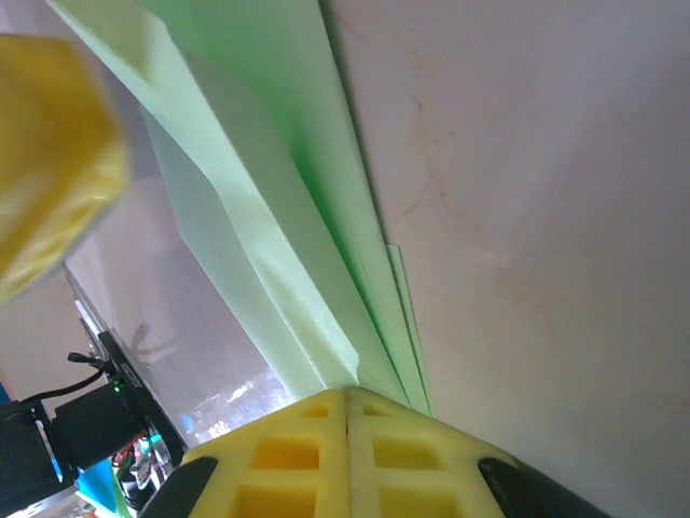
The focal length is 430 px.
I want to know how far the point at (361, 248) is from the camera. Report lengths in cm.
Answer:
7.3 centimetres
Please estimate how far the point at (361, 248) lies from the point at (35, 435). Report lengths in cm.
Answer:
39.6 centimetres
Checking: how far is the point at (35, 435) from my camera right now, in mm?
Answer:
341 millimetres
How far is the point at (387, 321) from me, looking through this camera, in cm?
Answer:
7.6 centimetres
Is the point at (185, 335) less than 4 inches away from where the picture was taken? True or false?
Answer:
false
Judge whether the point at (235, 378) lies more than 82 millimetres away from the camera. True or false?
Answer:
true
